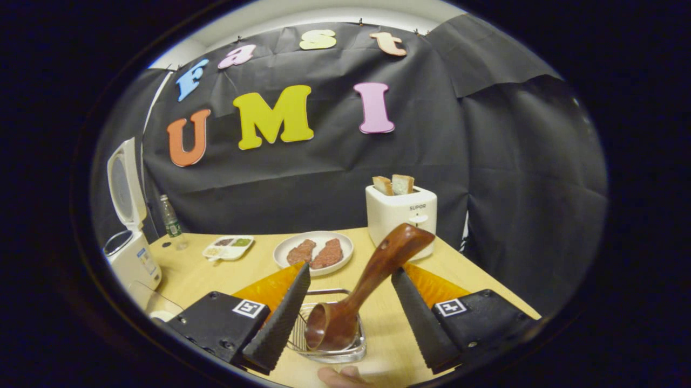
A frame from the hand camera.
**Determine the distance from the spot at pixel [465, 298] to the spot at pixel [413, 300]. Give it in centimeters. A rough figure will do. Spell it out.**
three centimetres

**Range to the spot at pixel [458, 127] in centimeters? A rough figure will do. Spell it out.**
sixty-eight centimetres

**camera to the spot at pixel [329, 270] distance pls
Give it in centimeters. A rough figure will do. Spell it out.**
thirty-four centimetres

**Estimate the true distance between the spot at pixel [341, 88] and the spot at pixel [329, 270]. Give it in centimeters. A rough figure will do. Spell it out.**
eighty-one centimetres

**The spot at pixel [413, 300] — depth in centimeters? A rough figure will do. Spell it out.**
nine centimetres

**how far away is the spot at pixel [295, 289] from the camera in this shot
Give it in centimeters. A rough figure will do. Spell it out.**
ten centimetres

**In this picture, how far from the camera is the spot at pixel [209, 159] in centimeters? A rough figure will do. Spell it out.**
fifty-eight centimetres

